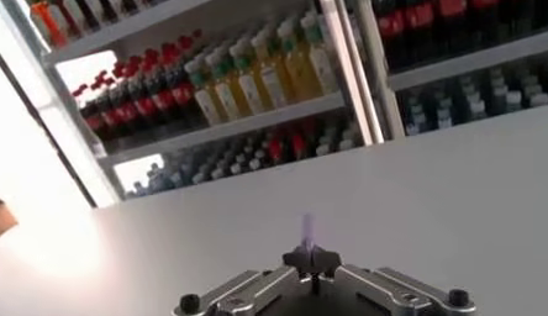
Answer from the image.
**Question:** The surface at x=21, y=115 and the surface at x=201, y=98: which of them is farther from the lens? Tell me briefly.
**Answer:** The surface at x=21, y=115 is the more distant one.

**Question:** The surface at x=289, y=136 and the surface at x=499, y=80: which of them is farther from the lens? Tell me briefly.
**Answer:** The surface at x=289, y=136 is the more distant one.

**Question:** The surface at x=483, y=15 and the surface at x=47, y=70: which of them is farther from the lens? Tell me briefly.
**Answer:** The surface at x=47, y=70 is the more distant one.

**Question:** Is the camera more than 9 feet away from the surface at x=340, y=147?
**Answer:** No

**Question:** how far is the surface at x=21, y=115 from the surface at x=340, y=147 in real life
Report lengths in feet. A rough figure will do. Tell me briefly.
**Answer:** Looks like 7 feet.

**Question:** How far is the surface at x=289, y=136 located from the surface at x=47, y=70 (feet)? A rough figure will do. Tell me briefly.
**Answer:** Straight line: 5 feet.

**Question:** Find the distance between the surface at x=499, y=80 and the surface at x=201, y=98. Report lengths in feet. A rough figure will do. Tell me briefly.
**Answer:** I'd say 3 feet.

